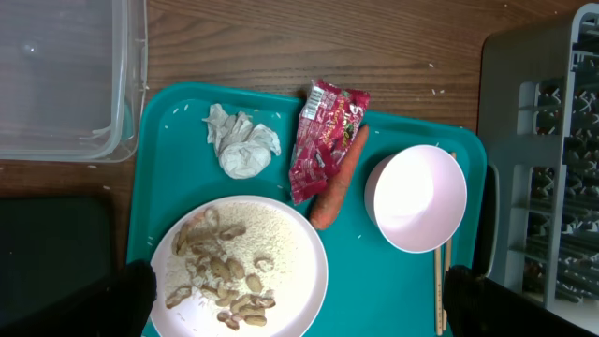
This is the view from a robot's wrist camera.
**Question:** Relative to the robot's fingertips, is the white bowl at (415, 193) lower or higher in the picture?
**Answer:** higher

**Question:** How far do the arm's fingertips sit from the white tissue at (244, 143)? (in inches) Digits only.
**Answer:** 8.6

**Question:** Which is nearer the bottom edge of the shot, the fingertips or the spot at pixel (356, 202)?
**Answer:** the fingertips

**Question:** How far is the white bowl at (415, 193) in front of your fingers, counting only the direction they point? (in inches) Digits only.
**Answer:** 10.2

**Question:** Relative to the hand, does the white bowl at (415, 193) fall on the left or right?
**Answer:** right

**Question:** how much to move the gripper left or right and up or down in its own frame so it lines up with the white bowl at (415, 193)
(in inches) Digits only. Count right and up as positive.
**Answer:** (5.7, -4.8)

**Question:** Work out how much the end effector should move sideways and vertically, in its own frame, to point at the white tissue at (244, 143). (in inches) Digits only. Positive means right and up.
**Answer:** (-2.1, -1.4)

